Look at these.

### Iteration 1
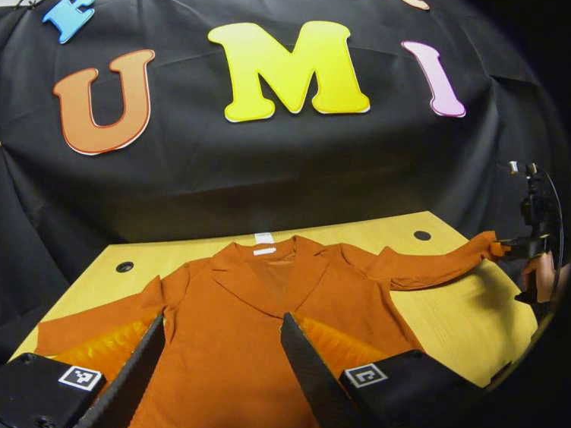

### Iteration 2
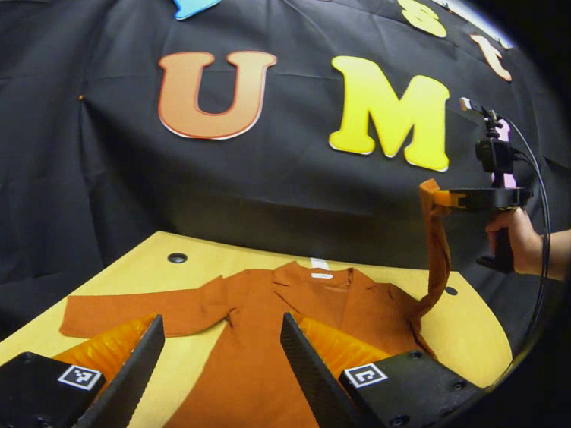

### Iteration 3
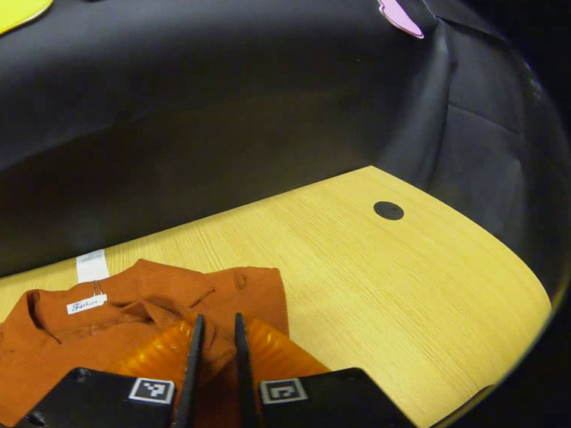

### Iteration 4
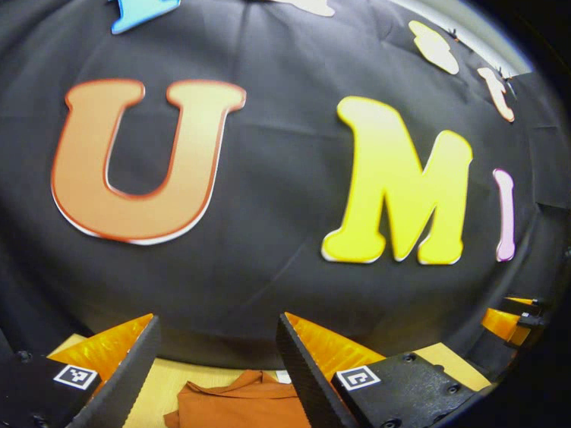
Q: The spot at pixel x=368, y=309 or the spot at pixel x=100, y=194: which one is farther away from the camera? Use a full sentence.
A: Between the spot at pixel x=368, y=309 and the spot at pixel x=100, y=194, the one lying at greater depth is the spot at pixel x=368, y=309.
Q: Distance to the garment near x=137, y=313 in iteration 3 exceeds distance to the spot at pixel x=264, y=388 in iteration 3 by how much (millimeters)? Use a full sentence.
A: Subtracting the depth of the spot at pixel x=264, y=388 in iteration 3 from that of the garment near x=137, y=313 in iteration 3 gives 118 mm.
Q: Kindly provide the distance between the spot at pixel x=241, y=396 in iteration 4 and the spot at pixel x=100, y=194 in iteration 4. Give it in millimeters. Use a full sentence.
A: The actual distance between the spot at pixel x=241, y=396 in iteration 4 and the spot at pixel x=100, y=194 in iteration 4 is close to 481 mm.
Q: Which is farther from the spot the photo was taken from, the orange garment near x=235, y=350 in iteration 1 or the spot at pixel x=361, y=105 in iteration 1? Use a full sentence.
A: Of the pair the orange garment near x=235, y=350 in iteration 1 and the spot at pixel x=361, y=105 in iteration 1, the one farther out is the spot at pixel x=361, y=105 in iteration 1.
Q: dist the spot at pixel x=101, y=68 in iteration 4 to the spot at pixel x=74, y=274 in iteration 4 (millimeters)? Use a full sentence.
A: The spot at pixel x=101, y=68 in iteration 4 and the spot at pixel x=74, y=274 in iteration 4 sit about 439 mm from each other.
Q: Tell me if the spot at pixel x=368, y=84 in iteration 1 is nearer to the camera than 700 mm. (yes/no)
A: yes
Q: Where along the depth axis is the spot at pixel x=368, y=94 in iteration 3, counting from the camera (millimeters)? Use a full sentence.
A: The distance from the camera to the spot at pixel x=368, y=94 in iteration 3 is 359 mm.
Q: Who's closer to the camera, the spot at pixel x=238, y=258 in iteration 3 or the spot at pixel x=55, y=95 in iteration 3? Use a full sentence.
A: Between the spot at pixel x=238, y=258 in iteration 3 and the spot at pixel x=55, y=95 in iteration 3, the one more in the foreground is the spot at pixel x=55, y=95 in iteration 3.
